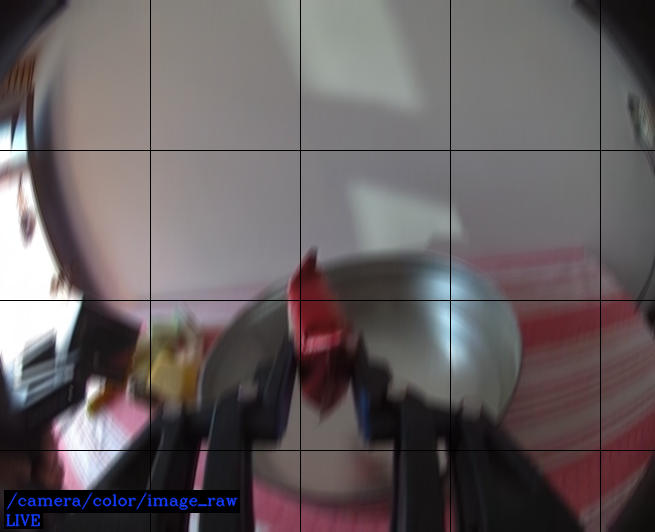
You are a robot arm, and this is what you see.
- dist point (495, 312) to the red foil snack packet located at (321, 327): 6.5 inches
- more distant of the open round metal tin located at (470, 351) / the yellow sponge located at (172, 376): the yellow sponge
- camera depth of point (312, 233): 15.4 inches
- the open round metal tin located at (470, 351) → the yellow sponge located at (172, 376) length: 12.5 inches
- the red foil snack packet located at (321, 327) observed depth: 3.9 inches
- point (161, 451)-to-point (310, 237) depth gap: 13.7 inches
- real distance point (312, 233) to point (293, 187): 3.1 inches
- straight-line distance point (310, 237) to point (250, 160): 6.3 inches
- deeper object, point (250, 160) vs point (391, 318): point (250, 160)
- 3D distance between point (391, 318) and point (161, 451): 10.1 inches
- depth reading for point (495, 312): 6.9 inches
